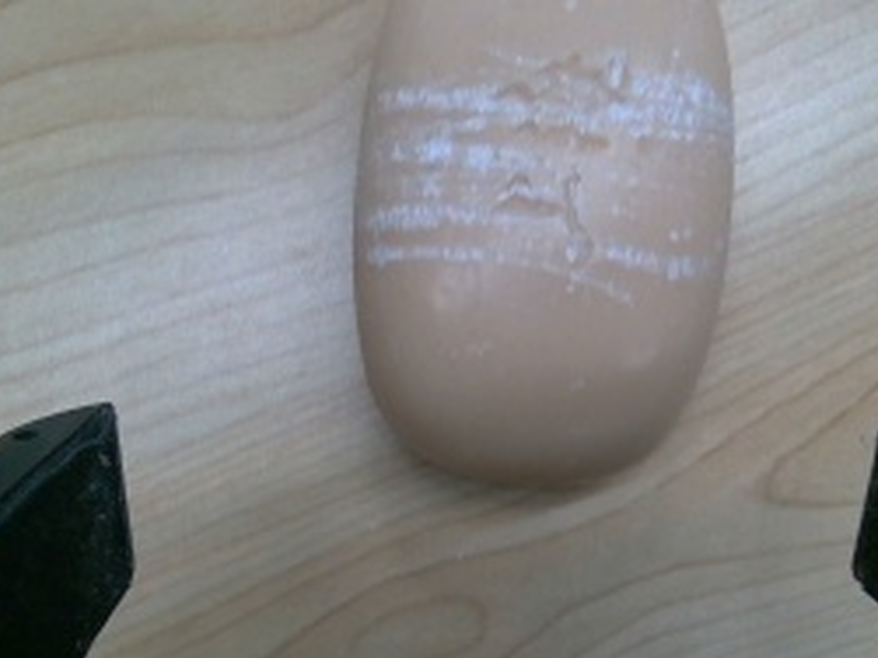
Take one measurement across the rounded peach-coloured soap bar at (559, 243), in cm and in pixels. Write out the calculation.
Real size: about 5.5 cm
Edges: (355, 243), (725, 243)
Size in pixels = 725 - 355 = 370 px
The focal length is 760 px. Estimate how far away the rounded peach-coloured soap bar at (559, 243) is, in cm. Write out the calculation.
Depth = focal length * real size / size in pixels = 760 * 5.5 / 370 = 11.3 cm
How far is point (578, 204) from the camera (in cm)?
10.7
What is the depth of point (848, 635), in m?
0.132
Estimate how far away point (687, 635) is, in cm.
13.2
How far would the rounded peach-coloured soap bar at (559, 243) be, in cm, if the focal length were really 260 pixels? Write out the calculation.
Depth = focal length * real size / size in pixels = 260 * 5.5 / 370 = 3.9 cm
